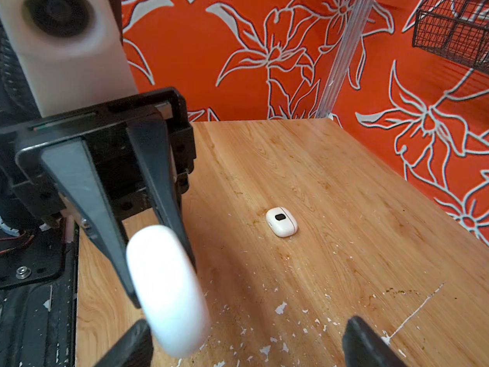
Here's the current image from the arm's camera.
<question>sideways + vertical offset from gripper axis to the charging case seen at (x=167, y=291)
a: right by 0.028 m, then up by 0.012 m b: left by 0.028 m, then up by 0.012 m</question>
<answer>b: left by 0.028 m, then up by 0.012 m</answer>
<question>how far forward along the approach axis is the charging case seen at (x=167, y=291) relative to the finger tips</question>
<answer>0.006 m</answer>
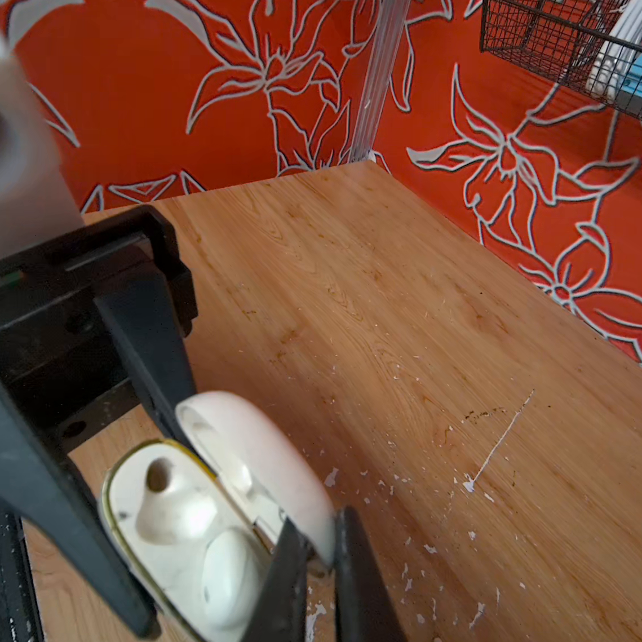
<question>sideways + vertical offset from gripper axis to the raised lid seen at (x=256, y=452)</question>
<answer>left by 0.014 m, then up by 0.020 m</answer>
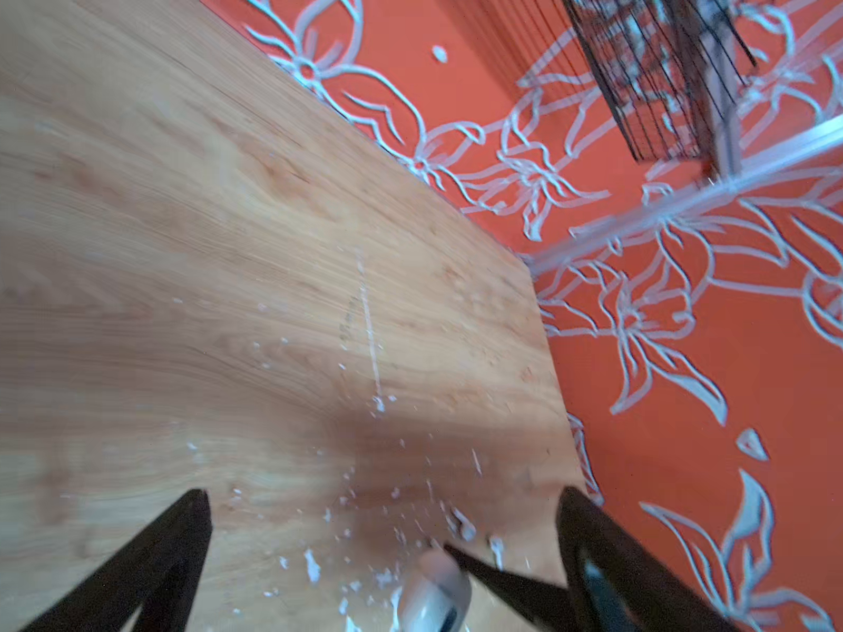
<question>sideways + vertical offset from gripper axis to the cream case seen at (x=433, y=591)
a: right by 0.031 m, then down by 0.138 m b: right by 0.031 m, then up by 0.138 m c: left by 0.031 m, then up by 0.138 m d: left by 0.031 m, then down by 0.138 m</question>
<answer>a: right by 0.031 m, then down by 0.138 m</answer>
